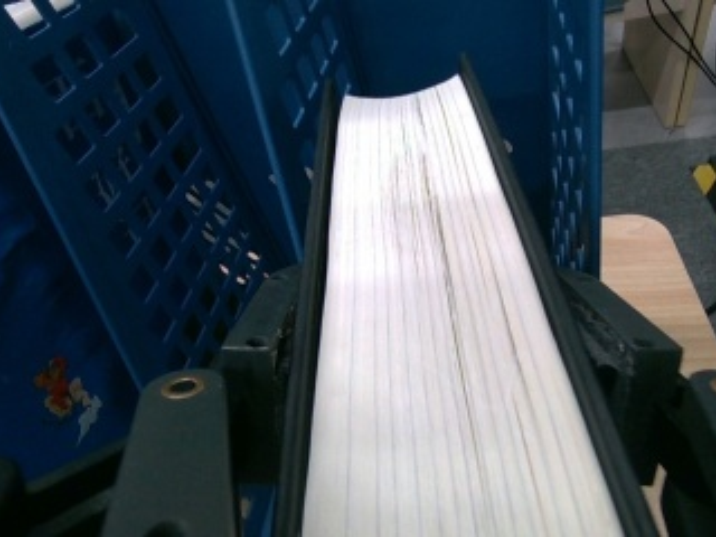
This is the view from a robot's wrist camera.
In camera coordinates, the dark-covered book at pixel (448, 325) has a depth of 0.079 metres.
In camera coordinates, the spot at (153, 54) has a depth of 0.211 metres.
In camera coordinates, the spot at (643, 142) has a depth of 1.345 metres.
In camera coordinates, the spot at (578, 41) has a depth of 0.123 metres.
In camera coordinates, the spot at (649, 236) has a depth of 0.341 metres.
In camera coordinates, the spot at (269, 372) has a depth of 0.074 metres.
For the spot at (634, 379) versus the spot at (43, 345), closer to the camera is the spot at (634, 379).
